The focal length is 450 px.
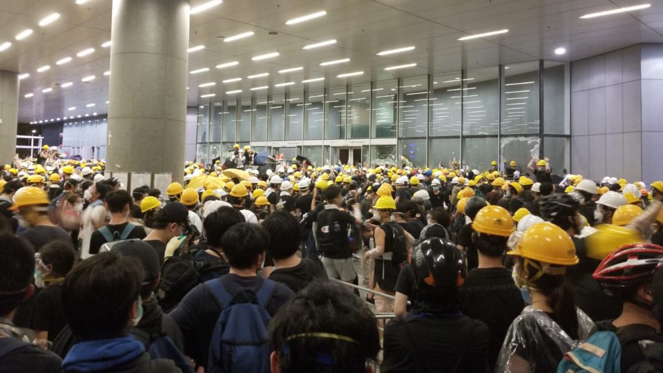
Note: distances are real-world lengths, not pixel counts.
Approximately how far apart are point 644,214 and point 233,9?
13.5 metres

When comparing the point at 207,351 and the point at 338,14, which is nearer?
the point at 207,351

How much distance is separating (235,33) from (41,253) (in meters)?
16.2

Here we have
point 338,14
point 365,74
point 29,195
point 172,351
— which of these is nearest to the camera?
point 172,351

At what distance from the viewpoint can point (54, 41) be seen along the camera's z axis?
1895 centimetres

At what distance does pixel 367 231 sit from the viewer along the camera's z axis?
8.21m

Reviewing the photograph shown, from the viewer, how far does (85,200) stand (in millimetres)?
8406

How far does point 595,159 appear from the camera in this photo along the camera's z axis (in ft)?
68.7

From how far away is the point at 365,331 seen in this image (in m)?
1.46

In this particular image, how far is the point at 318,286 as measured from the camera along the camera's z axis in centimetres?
164

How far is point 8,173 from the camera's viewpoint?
14.8 metres

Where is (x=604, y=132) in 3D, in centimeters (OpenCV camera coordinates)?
(1234, -242, 2041)

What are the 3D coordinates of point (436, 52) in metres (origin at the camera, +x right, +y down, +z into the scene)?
(4.76, -6.08, 20.56)

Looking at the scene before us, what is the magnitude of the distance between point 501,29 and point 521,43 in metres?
2.73

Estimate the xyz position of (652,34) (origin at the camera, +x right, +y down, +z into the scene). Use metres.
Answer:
(12.16, -5.75, 17.12)

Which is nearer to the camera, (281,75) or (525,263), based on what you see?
(525,263)

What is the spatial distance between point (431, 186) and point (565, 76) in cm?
1439

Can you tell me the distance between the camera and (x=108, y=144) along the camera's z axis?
1058 centimetres

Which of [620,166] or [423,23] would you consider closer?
[423,23]

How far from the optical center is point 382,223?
6.71 m

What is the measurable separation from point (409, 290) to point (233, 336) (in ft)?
3.94

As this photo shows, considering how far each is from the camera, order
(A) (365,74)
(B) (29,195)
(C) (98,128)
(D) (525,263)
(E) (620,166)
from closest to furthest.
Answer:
(D) (525,263)
(B) (29,195)
(E) (620,166)
(A) (365,74)
(C) (98,128)

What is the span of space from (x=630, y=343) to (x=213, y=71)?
25.9 metres
